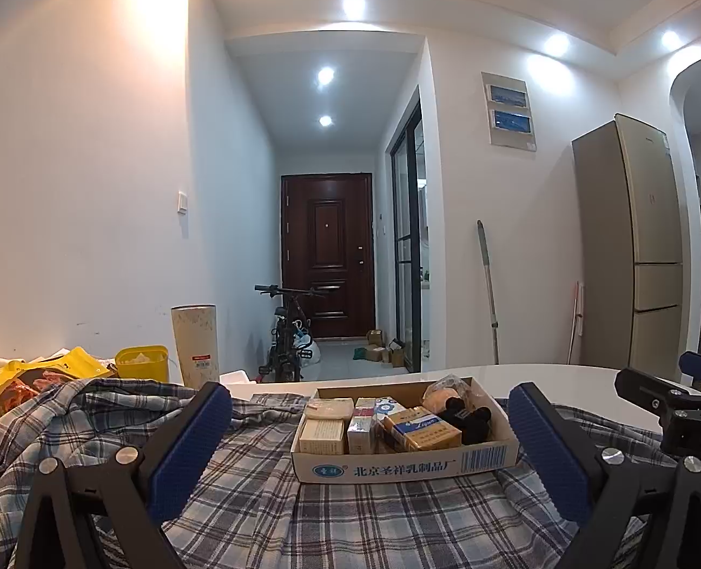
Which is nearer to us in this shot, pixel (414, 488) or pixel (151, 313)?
Pixel (414, 488).
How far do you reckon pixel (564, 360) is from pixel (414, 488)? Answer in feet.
~6.3 ft.
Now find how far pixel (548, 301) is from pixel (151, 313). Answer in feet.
~6.5 ft.
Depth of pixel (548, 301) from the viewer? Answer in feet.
~5.5 ft.
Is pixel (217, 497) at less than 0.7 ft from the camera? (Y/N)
N.
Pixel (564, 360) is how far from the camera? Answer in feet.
~5.6 ft.
